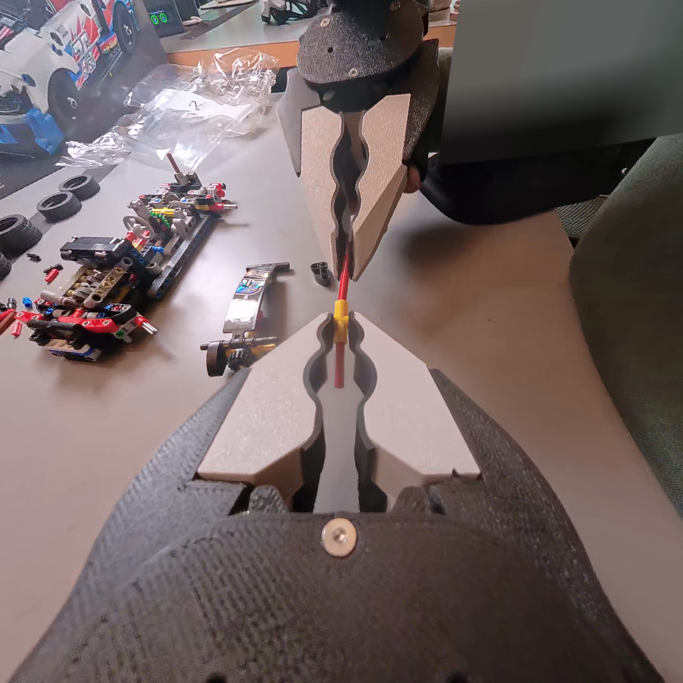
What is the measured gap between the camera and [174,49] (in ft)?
1.753

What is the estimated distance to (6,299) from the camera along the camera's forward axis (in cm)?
27.9

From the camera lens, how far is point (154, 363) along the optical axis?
0.724ft

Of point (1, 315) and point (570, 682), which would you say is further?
point (1, 315)

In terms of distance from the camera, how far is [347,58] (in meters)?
0.162

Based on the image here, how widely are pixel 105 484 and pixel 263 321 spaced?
144 millimetres

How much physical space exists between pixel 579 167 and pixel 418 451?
35.7 cm

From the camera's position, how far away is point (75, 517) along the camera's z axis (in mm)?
165

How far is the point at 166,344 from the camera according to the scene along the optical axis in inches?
9.07

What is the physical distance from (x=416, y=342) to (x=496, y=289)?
8.4 cm

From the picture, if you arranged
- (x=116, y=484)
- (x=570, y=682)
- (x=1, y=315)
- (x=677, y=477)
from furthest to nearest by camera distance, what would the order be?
(x=1, y=315)
(x=116, y=484)
(x=677, y=477)
(x=570, y=682)

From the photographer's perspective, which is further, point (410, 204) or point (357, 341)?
point (410, 204)

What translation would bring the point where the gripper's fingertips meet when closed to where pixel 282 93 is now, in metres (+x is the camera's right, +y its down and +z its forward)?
(-0.110, -0.448, 0.382)

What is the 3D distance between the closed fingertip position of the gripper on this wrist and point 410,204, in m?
0.215

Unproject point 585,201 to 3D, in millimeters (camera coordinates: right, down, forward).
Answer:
(242, -139, 284)

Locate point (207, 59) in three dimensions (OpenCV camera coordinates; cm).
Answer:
(-22.9, -48.1, 49.0)

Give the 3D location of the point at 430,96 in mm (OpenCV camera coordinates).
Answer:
(47, -130, 152)

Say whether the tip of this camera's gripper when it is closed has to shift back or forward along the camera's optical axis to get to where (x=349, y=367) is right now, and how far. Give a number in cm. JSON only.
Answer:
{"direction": "forward", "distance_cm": 5.1}

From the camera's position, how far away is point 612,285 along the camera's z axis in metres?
0.191

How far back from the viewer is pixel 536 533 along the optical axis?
54mm

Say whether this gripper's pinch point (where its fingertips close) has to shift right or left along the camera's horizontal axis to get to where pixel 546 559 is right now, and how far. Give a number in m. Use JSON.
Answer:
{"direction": "right", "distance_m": 0.037}

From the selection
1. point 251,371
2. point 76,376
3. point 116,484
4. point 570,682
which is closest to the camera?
point 570,682

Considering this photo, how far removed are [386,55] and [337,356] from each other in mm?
166

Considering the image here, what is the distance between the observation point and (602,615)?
45 millimetres

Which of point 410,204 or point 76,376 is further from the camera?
point 410,204

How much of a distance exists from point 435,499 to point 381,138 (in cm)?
17.2
